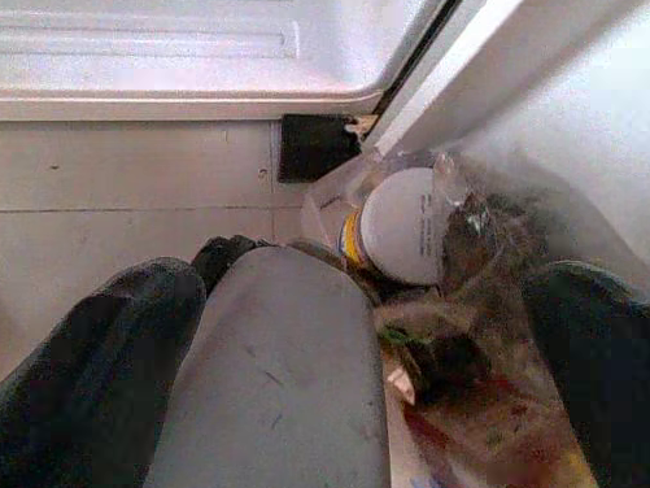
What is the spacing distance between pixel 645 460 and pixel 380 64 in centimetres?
37.1

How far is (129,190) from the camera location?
0.494m

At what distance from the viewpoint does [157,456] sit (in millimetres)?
91

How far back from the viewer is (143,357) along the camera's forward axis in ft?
0.241

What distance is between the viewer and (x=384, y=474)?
0.358ft

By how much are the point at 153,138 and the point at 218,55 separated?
0.099 metres

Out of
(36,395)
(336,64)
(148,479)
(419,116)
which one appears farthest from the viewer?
(336,64)

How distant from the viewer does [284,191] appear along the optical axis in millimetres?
508

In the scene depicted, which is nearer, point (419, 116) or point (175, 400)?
point (175, 400)

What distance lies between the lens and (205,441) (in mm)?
96

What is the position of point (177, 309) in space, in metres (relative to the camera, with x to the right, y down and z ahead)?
(-0.025, 0.011, 0.089)

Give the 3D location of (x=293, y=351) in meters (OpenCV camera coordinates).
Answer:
(-0.008, 0.026, 0.127)

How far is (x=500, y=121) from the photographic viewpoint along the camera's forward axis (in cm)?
27.0

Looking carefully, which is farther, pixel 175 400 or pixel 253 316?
pixel 253 316

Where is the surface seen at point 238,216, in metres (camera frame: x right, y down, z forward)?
(-0.084, -0.027, 0.507)

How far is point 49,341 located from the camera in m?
0.068

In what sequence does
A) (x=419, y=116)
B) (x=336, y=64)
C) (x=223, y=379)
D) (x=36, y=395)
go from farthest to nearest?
(x=336, y=64) → (x=419, y=116) → (x=223, y=379) → (x=36, y=395)

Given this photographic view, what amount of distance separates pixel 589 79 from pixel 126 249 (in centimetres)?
42.3

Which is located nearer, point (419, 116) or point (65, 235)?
point (419, 116)

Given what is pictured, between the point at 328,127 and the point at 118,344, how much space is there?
43.3 cm

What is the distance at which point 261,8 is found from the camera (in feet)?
1.413

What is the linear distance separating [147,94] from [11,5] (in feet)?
0.389

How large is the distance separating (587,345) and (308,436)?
2.16 inches
